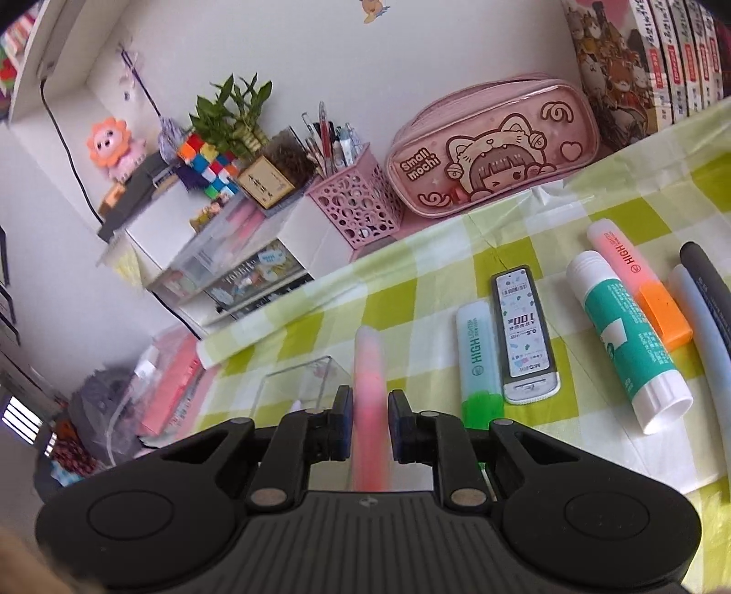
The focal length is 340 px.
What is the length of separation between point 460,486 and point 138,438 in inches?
32.65

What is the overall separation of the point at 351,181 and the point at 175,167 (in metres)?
0.254

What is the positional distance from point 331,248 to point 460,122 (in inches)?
8.09

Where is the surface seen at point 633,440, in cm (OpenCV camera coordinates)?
(12.9, 6.0, 11.9)

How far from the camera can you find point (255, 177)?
369 mm

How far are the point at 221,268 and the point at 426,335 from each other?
255 millimetres

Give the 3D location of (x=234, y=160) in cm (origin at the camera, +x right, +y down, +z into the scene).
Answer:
(-17.1, -20.1, 38.0)

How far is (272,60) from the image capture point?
31.6 centimetres

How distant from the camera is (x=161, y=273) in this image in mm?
344

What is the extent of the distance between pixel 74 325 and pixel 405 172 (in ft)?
3.934

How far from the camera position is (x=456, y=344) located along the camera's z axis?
0.768ft

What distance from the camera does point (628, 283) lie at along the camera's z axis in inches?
6.29

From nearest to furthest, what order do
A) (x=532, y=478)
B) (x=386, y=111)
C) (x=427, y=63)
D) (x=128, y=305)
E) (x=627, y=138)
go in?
(x=532, y=478)
(x=627, y=138)
(x=427, y=63)
(x=386, y=111)
(x=128, y=305)

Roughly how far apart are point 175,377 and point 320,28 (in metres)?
0.665

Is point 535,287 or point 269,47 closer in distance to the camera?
point 535,287

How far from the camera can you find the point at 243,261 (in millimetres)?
354

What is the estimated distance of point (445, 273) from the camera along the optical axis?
0.965ft

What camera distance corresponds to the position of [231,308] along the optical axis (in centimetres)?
41.7

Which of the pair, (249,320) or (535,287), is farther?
(249,320)

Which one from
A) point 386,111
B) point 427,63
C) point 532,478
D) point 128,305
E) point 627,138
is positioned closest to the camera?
point 532,478

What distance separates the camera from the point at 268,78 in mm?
333

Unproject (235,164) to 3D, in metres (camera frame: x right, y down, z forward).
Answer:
(-0.169, -0.195, 0.382)

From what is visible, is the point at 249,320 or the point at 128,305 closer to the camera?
the point at 249,320
